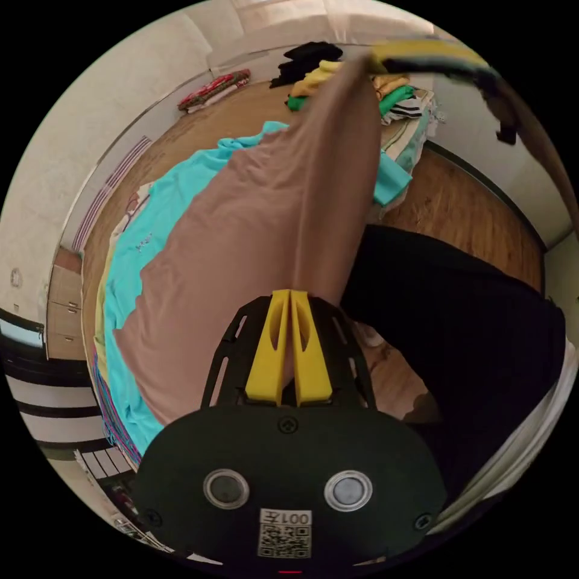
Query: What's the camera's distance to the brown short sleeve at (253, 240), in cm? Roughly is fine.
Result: Approximately 23 cm.
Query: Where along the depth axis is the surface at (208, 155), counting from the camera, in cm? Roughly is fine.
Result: The camera is 31 cm from the surface at (208, 155).
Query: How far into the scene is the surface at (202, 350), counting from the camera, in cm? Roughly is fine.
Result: Depth: 20 cm.
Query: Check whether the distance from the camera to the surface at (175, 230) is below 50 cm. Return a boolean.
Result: true
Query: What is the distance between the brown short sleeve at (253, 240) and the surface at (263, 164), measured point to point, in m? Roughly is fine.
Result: Roughly 0.17 m in a straight line.
